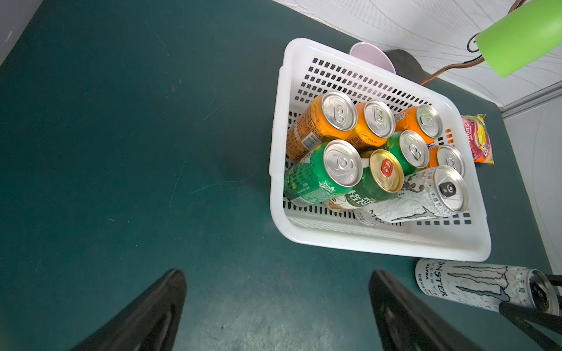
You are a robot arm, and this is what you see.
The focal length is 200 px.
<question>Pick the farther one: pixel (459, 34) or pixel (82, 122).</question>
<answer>pixel (459, 34)</answer>
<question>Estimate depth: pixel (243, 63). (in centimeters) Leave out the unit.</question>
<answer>36.4</answer>
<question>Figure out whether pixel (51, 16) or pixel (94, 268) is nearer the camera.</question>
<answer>pixel (94, 268)</answer>
